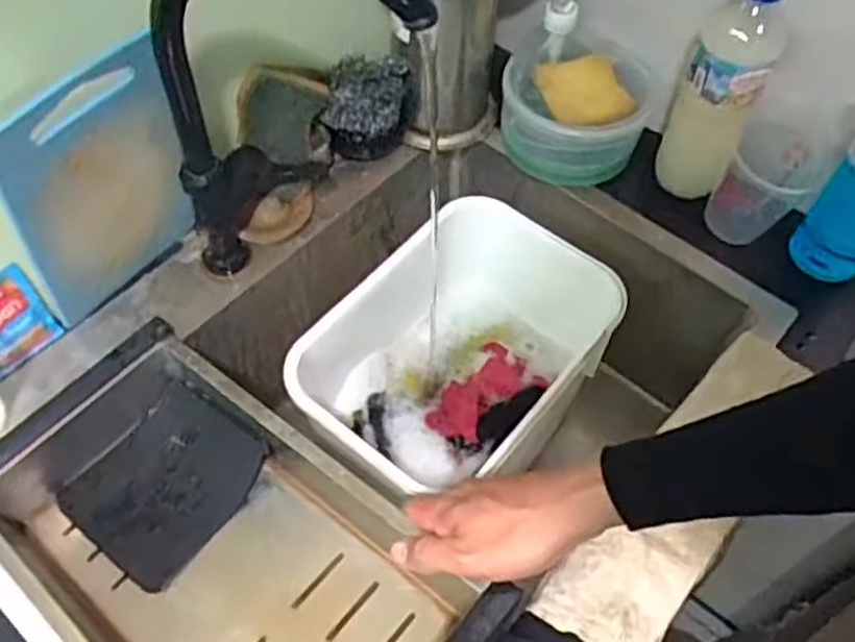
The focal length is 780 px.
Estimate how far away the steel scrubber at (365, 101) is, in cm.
71.5
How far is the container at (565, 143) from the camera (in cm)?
74.6
